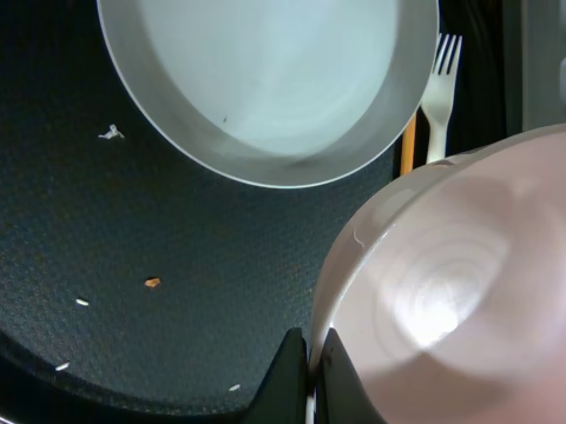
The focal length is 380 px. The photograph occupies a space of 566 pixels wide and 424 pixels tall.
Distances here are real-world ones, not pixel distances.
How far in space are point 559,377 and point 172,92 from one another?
0.218 meters

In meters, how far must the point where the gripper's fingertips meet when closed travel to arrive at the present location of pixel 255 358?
0.174

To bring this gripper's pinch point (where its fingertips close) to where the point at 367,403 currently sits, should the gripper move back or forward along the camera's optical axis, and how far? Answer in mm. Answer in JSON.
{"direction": "back", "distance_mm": 36}

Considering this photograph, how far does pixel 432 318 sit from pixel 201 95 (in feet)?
0.552

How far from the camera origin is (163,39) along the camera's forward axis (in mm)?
210

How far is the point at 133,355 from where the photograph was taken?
0.235 m

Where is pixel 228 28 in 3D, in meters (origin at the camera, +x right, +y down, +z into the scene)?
(-0.030, -0.103, 0.217)

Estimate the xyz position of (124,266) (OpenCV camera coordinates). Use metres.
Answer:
(-0.090, 0.031, 0.226)

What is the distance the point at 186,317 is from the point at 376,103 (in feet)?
0.590

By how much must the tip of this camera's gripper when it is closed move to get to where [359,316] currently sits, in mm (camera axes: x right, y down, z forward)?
(17, -1, 23)

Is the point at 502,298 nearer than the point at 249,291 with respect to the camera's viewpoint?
Yes

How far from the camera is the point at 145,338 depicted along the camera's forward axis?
0.235 metres

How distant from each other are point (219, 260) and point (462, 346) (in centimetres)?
15.1

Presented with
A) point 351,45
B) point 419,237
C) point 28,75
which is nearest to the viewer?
point 419,237

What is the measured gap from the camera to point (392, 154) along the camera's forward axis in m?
0.255

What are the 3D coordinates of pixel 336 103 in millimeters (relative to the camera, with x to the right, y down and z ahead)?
(34, -69, 239)

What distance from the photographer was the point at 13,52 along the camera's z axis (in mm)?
197

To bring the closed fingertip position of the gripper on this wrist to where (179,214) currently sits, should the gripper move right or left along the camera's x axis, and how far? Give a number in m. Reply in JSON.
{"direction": "left", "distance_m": 0.067}

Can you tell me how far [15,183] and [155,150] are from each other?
2.73 inches

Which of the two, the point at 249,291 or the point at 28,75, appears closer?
the point at 28,75

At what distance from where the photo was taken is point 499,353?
0.420 ft

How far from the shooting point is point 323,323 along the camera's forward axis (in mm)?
83

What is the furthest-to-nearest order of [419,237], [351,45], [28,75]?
[351,45] > [28,75] > [419,237]

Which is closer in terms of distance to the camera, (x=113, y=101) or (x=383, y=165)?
(x=113, y=101)

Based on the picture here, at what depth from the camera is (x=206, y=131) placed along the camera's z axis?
22.0 centimetres

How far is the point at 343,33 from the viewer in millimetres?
233

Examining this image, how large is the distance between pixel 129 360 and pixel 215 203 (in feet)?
0.352
